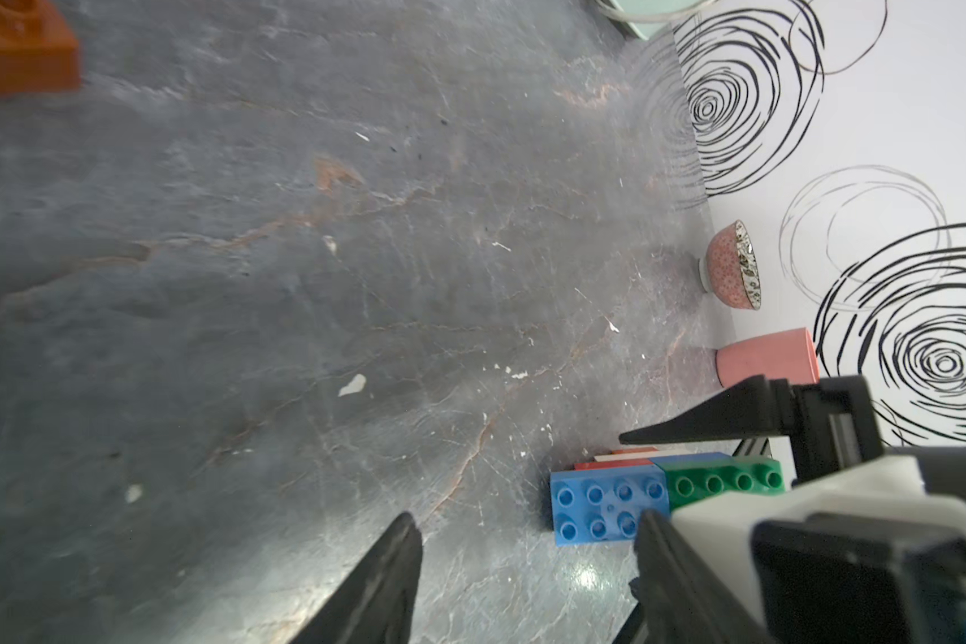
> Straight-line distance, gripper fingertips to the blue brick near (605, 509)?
127 millimeters
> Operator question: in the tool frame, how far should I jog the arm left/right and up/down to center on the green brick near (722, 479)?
right 102 millimeters, then down 74 millimeters
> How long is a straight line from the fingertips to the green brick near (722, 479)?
146 millimeters
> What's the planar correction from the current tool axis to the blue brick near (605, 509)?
right 43 millimeters, then down 94 millimeters
